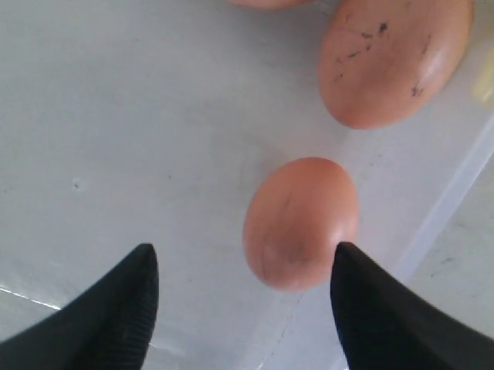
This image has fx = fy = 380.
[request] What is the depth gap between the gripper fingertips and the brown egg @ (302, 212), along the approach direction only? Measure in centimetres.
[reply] 1.6 centimetres
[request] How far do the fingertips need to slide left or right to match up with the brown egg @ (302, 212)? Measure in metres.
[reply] right by 0.020 metres
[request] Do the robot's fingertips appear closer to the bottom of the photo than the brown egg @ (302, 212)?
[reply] yes
